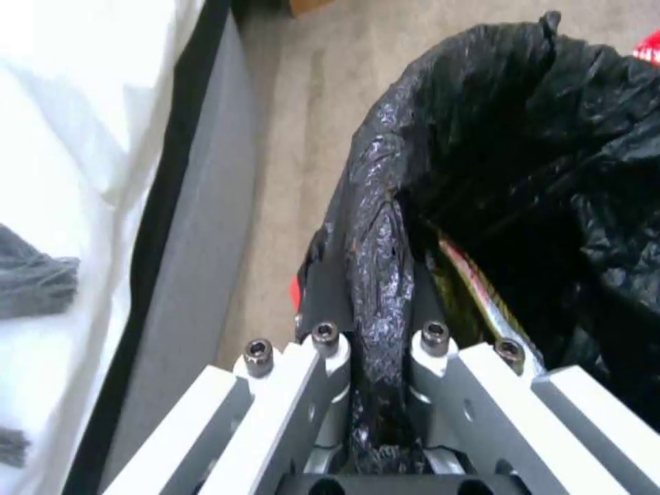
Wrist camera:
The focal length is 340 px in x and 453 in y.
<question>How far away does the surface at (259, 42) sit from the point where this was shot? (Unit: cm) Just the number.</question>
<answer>114.6</answer>
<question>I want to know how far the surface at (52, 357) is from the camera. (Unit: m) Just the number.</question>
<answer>0.277</answer>
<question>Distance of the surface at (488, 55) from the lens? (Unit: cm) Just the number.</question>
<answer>14.6</answer>
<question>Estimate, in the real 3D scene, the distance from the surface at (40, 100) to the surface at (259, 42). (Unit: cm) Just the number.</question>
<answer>95.5</answer>
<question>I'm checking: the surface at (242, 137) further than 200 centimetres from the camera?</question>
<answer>No.</answer>
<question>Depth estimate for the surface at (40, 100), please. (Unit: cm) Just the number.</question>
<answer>29.6</answer>
